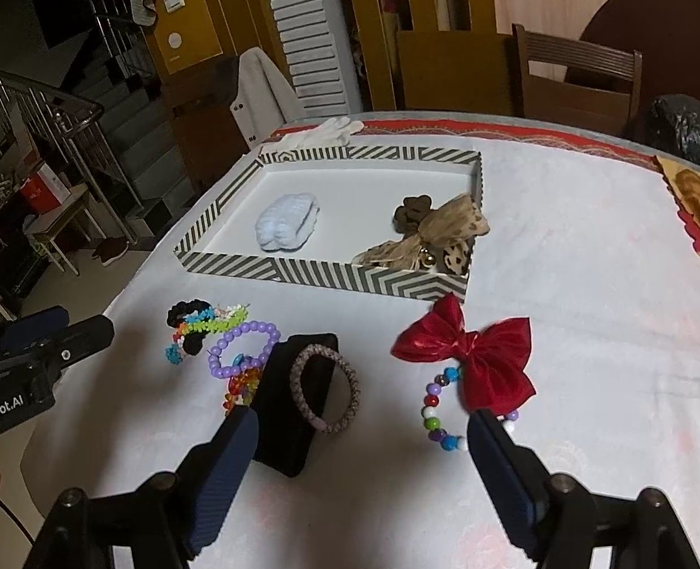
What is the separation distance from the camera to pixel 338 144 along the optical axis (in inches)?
21.73

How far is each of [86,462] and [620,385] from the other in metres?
0.504

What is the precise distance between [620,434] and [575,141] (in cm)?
50.2

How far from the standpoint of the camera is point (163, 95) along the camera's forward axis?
0.998m

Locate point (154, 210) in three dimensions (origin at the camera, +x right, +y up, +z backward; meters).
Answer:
(-1.317, 0.532, -2.048)

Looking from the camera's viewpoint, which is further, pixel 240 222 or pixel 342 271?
pixel 240 222

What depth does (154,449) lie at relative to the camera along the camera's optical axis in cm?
24.6

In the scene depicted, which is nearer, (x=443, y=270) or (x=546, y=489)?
(x=546, y=489)

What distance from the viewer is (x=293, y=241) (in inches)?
14.16

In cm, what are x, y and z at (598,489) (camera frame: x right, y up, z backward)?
(17.3, -13.6, -16.0)

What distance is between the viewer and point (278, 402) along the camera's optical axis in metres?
0.223

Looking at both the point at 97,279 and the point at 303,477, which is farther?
the point at 97,279

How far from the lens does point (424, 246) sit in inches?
11.89

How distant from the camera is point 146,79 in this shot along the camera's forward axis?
8.859 feet

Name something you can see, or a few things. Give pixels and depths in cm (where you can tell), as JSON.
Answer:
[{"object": "pale blue scrunchie", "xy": [289, 226], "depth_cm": 35.5}, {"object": "red bow", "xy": [474, 355], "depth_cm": 23.6}, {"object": "black block", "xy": [296, 403], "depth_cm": 21.9}, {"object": "braided pink band", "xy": [326, 389]}, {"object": "striped tray", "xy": [319, 274], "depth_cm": 31.6}, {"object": "purple bead bracelet", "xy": [243, 350]}]

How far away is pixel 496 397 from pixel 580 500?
161 mm

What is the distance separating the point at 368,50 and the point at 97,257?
7.798 ft

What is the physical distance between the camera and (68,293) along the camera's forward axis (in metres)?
1.945
